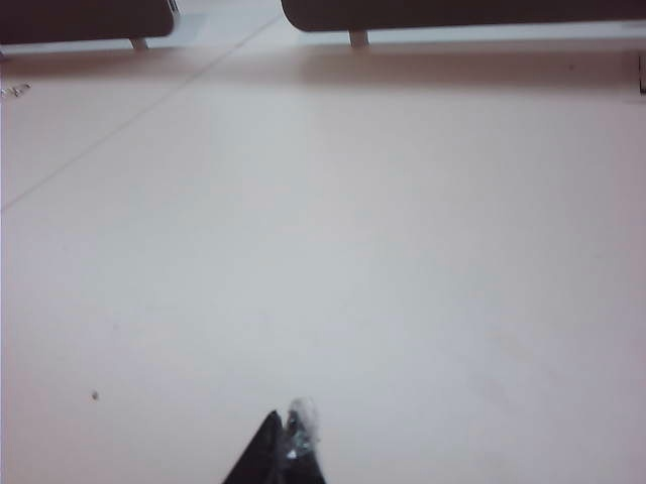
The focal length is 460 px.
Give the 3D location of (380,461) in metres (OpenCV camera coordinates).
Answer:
(0.022, 0.096, 0.201)

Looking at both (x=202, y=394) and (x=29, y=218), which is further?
(x=29, y=218)

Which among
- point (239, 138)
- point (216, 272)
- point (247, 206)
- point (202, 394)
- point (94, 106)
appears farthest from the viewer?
point (94, 106)

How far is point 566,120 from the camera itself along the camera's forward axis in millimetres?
388

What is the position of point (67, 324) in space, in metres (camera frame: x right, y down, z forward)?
(-0.171, 0.055, 0.302)

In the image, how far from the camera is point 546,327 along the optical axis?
239 mm

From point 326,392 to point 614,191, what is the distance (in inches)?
9.31

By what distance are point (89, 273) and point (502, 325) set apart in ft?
0.935

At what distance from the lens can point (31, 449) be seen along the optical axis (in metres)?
0.235

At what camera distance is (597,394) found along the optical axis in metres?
0.208

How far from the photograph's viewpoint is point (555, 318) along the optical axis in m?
0.242

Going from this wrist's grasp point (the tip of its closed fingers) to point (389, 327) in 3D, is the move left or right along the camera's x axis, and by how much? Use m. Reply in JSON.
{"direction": "right", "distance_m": 0.043}

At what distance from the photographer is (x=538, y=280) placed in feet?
0.863

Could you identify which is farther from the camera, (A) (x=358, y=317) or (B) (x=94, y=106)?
(B) (x=94, y=106)

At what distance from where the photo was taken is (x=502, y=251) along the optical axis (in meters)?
0.285

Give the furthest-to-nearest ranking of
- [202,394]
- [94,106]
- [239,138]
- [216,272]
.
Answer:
[94,106] → [239,138] → [216,272] → [202,394]

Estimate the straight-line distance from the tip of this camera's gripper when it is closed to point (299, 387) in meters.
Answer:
0.146

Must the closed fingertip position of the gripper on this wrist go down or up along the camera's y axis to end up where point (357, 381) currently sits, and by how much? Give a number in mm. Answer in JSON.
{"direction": "down", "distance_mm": 35}

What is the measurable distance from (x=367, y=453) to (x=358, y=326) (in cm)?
7.2

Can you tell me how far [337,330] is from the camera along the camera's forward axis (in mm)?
260

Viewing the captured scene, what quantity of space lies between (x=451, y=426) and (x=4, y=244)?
0.386 meters

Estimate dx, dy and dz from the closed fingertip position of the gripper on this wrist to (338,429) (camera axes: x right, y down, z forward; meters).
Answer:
(0.014, 0.051, 0.120)

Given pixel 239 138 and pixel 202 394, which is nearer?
pixel 202 394

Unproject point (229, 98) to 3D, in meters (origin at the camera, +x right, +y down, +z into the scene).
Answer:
(-0.120, -0.172, 0.555)

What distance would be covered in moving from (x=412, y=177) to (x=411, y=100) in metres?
0.140

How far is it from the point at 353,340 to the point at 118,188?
29.5 centimetres

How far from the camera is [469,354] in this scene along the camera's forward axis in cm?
23.4
